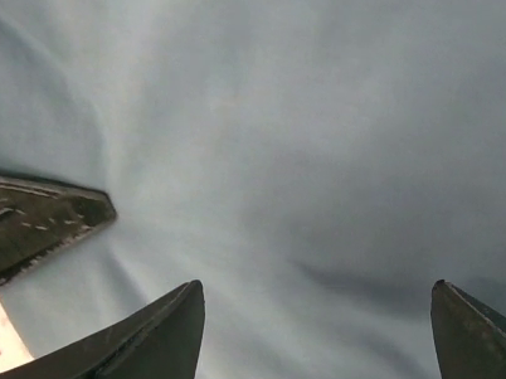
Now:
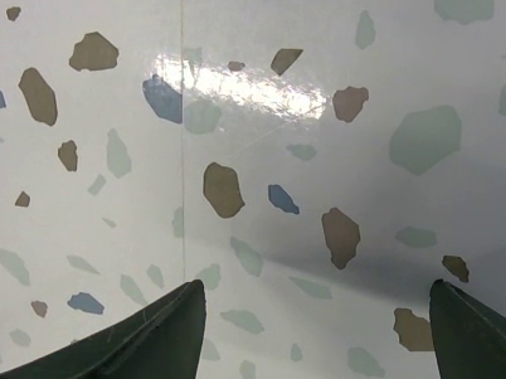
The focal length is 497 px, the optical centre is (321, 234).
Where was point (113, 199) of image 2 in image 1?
hidden
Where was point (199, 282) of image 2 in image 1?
on the gripper
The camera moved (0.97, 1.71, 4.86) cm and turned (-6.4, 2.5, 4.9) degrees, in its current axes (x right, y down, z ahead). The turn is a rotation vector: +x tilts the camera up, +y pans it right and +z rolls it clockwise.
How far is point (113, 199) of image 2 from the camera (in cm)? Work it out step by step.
In image 1: hidden, so can't triangulate
Estimated depth ≈ 17.5 cm
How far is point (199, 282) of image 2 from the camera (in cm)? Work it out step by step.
In image 1: it moves with the camera, so can't triangulate
Estimated depth ≈ 14.6 cm
